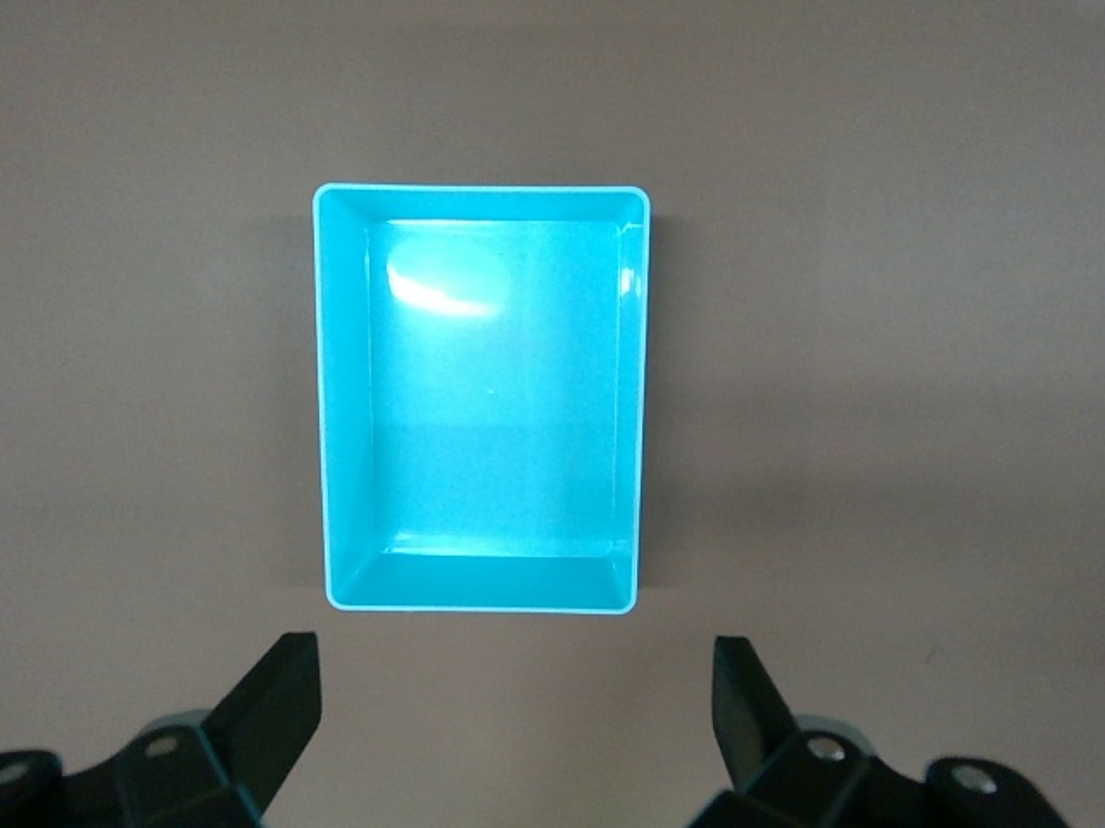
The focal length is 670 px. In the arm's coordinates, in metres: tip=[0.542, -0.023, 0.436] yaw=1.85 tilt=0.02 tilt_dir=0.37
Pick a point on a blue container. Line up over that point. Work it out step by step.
Blue container: at (492, 414)
Spot straight below the gripper: (546, 439)
Error right in the image ≈ -0.047 m
Error up in the image ≈ 0.023 m
Image right, in the arm's axes = (cos(yaw), sin(yaw)) = (cos(1.85), sin(1.85)) = (-0.276, 0.961)
Image up, in the arm's axes = (-sin(yaw), cos(yaw)) = (-0.961, -0.276)
Move = error right × image right + error up × image up = -0.047 × (-0.276, 0.961) + 0.023 × (-0.961, -0.276) = (-0.009, -0.052) m
New position = tip + move = (0.542, -0.023) + (-0.009, -0.052) = (0.533, -0.075) m
Length of the move = √((-0.009)² + (-0.052)²) = 0.053 m
Already lined up (within 0.02 m)? 0.053 ≥ 0.02, so no
